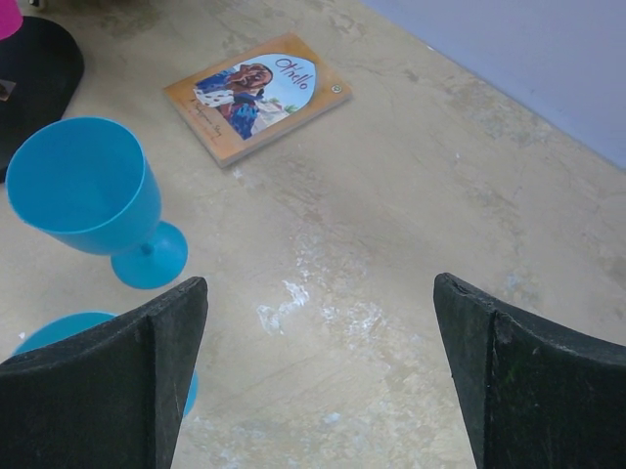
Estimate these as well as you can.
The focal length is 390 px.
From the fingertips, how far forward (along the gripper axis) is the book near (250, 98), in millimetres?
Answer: 350 mm
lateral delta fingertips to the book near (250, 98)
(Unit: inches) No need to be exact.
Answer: 3 in to the left
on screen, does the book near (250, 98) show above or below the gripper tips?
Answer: above
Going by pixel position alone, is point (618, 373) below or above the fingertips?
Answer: below
